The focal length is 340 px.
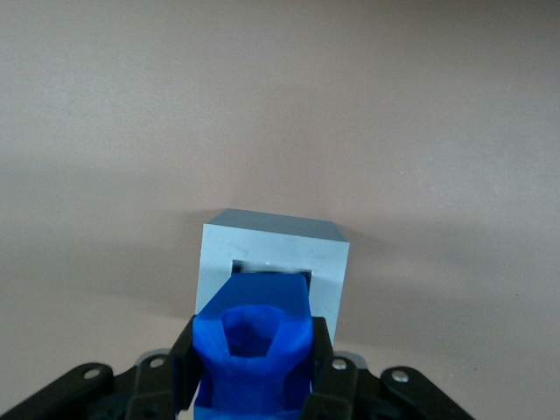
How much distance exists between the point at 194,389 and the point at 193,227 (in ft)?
0.57

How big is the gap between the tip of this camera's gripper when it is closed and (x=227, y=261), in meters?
0.06

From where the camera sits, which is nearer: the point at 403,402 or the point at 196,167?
the point at 403,402

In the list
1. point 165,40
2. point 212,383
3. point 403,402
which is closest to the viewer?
point 403,402

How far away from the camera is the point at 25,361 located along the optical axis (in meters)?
0.30

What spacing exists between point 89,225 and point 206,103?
0.464 feet

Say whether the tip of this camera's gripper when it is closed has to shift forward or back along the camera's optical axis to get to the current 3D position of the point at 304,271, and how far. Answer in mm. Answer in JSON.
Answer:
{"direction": "forward", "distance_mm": 54}

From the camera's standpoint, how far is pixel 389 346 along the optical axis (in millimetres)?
296

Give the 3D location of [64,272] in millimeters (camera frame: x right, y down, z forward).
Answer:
(-189, 53, 287)

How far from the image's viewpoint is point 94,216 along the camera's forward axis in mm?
281

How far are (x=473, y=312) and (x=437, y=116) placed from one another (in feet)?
0.56

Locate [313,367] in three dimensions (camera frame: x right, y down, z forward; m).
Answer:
(0.011, 0.057, 0.121)

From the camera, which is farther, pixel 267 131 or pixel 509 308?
pixel 509 308

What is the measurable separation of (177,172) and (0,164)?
146 mm

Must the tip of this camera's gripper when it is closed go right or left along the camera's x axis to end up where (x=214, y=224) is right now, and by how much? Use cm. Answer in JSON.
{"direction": "left", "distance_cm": 3.2}

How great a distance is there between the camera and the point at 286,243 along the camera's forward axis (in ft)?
0.67

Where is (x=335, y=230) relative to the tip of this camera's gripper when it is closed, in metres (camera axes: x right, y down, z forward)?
(0.048, -0.038, 0.097)

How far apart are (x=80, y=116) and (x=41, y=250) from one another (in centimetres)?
11.9

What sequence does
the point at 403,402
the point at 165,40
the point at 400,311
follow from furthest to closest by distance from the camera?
1. the point at 400,311
2. the point at 165,40
3. the point at 403,402

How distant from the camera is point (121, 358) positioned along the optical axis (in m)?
0.30

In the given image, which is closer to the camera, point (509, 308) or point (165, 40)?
point (165, 40)

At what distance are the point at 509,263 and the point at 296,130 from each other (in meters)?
0.21

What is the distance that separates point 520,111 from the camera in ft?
0.88

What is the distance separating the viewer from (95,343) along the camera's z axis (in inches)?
11.66

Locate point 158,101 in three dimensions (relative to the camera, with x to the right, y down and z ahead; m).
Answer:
(-0.100, -0.088, 0.268)

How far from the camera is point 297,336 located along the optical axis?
0.403ft

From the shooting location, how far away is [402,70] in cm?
26.5
